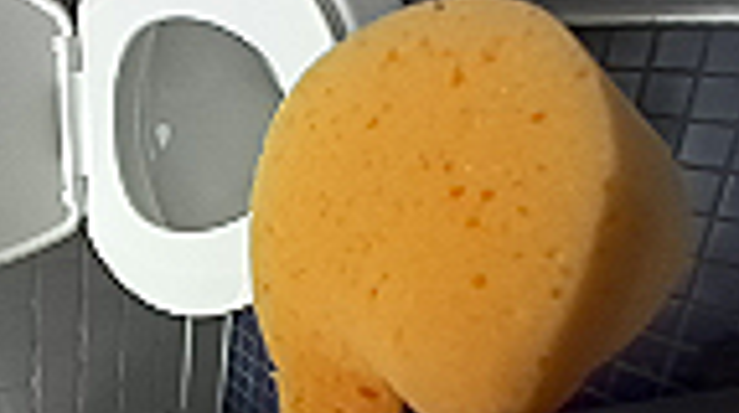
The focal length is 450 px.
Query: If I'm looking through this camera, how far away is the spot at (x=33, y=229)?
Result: Estimated at 0.547 m.
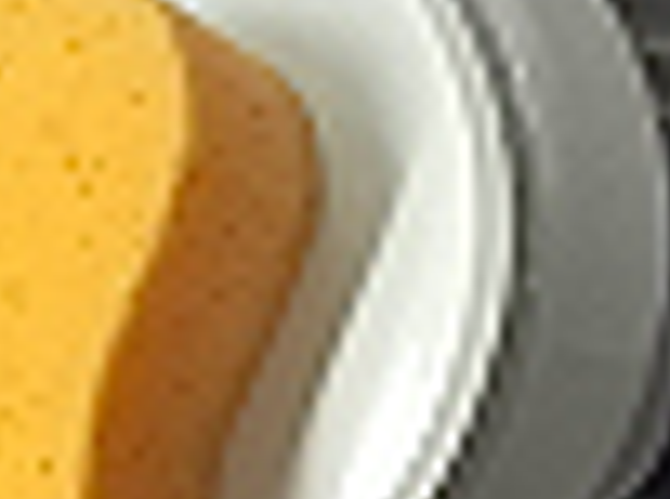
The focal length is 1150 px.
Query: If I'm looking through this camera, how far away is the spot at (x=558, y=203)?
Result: Estimated at 0.307 m.
